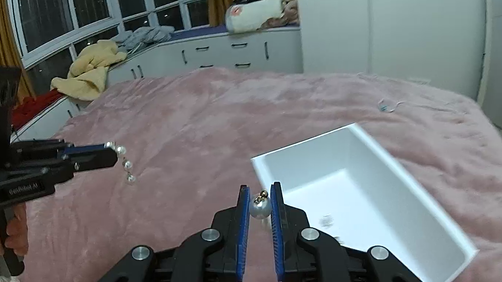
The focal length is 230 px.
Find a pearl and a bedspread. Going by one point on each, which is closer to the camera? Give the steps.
Pearl: at (260, 206), depth ~ 11.6 cm
Bedspread: at (190, 131), depth ~ 55.3 cm
Compare the depths: 11.6 < 55.3
Answer: pearl
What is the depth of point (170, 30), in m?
2.001
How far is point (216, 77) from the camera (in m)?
0.803
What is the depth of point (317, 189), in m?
0.389
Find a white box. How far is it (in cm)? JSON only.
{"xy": [353, 193], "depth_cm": 36.5}
